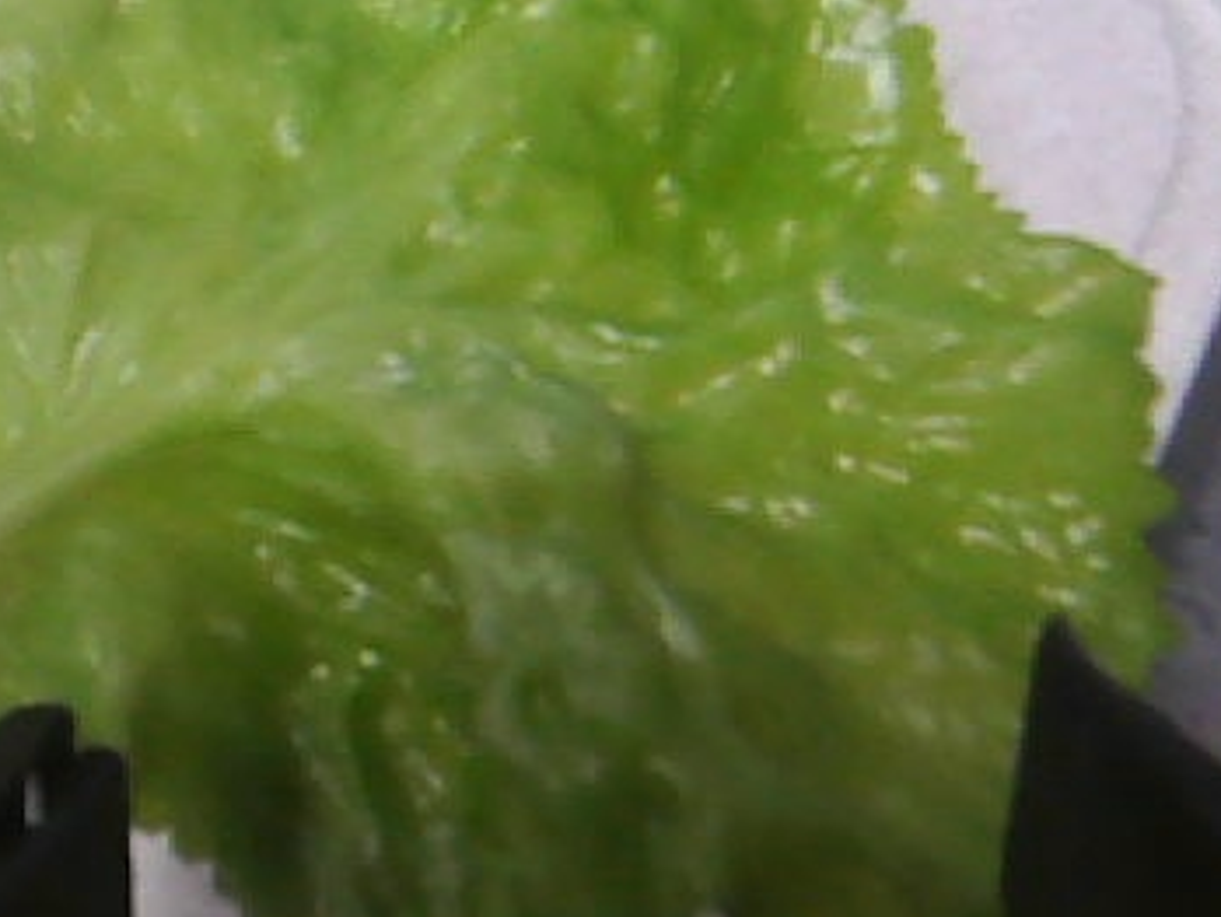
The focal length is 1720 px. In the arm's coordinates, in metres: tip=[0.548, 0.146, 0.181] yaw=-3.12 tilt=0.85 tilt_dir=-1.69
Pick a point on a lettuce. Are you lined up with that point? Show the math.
Lettuce: at (481, 386)
Going straight down, the gripper lands at: (526, 888)
Error right in the image ≈ -0.005 m
Error up in the image ≈ 0.037 m
Image right, in the arm's axes = (cos(yaw), sin(yaw)) = (cos(-3.12), sin(-3.12)) = (-1.000, -0.022)
Image up, in the arm's axes = (-sin(yaw), cos(yaw)) = (0.022, -1.000)
Move = error right × image right + error up × image up = -0.005 × (-1.000, -0.022) + 0.037 × (0.022, -1.000) = (0.006, -0.037) m
Target = tip + move = (0.548, 0.146) + (0.006, -0.037) = (0.554, 0.109) m
Distance to move = √(0.006² + (-0.037)²) = 0.037 m
Lined up (within 0.02 m)? 0.037 ≥ 0.02, so no
